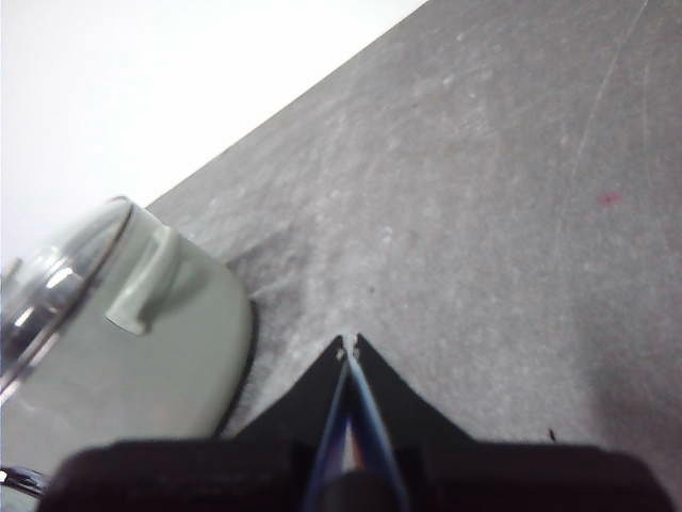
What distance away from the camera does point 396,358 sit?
0.285 meters

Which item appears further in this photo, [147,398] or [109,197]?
[109,197]

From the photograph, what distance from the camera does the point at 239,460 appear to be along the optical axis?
0.178 feet

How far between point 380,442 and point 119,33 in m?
0.872

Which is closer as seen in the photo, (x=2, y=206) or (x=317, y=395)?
(x=317, y=395)

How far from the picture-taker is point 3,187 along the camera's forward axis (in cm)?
103.8

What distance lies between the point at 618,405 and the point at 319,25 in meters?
0.688

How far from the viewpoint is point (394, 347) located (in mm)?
293

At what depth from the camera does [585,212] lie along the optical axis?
0.864ft

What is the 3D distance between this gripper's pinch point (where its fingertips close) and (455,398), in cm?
13.0

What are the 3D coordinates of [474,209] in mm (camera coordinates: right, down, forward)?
(85, -30, 325)

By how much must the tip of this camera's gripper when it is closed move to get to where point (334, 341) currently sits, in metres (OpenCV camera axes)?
(-0.005, 0.002, 0.017)

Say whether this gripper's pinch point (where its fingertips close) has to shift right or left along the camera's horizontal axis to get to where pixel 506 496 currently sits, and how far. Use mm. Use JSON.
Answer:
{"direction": "right", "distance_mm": 17}

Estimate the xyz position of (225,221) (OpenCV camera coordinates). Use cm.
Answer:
(-16.5, -4.4, 64.0)

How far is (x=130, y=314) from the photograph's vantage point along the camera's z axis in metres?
0.285

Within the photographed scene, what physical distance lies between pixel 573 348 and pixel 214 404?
22.9 cm

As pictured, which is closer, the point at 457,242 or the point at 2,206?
the point at 457,242

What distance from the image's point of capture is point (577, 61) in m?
0.357

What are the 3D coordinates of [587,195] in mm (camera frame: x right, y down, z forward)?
(133, -33, 270)

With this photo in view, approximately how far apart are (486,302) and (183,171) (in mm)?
830

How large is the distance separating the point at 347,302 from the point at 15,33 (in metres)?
0.811

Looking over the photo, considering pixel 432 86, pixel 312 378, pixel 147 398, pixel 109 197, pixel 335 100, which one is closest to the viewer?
pixel 312 378

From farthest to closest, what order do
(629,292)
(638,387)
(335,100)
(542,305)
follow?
(335,100) → (542,305) → (629,292) → (638,387)

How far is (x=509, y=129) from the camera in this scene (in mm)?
357

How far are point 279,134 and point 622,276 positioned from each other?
1.943 feet

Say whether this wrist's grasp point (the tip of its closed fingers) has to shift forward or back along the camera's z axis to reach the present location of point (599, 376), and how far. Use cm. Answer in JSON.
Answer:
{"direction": "forward", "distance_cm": 7.1}

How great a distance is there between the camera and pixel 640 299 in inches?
8.42
